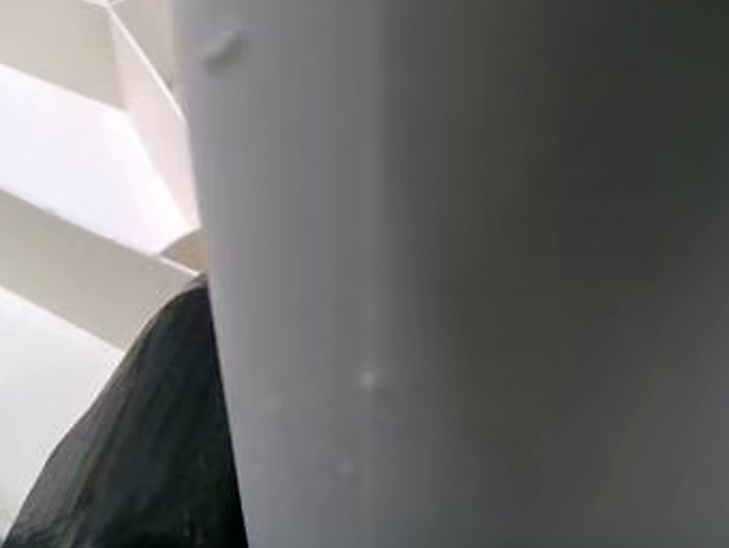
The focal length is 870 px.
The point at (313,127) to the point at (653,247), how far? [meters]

~0.022 m

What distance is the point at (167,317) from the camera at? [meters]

Somewhere near 0.069 m.

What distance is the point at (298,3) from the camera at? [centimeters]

Somewhere near 5.0 cm.

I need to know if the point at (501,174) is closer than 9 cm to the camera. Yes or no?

Yes.

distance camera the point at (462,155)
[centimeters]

Close to 5.1 cm.

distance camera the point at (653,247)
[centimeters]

About 5.3 cm from the camera.

